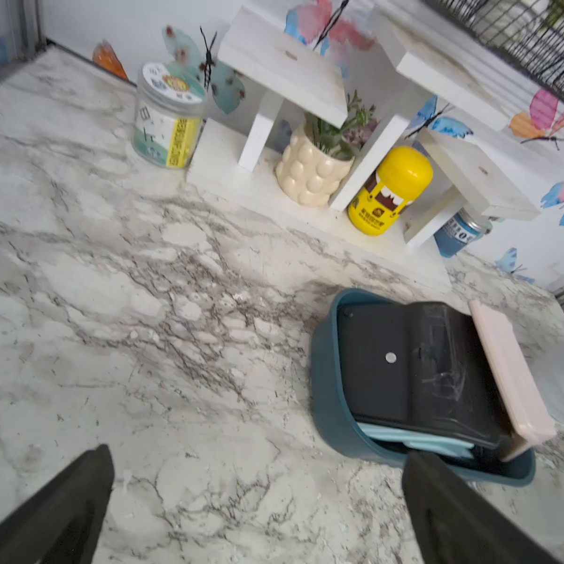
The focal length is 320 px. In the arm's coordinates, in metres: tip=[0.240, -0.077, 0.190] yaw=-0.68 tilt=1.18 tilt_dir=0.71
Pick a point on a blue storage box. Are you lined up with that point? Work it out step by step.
Blue storage box: at (338, 427)
Spot straight below the gripper: (154, 518)
Error right in the picture ≈ 0.136 m
Error up in the picture ≈ 0.061 m
Picture right, in the arm's axes = (cos(yaw), sin(yaw)) = (cos(-0.68), sin(-0.68)) = (0.778, -0.629)
Picture up, in the arm's axes = (-sin(yaw), cos(yaw)) = (0.629, 0.778)
Move = error right × picture right + error up × picture up = 0.136 × (0.778, -0.629) + 0.061 × (0.629, 0.778) = (0.144, -0.038) m
Target = tip + move = (0.240, -0.077) + (0.144, -0.038) = (0.384, -0.115) m
Length of the move = √(0.144² + (-0.038)²) = 0.149 m
Lined up (within 0.02 m)? 0.149 ≥ 0.02, so no
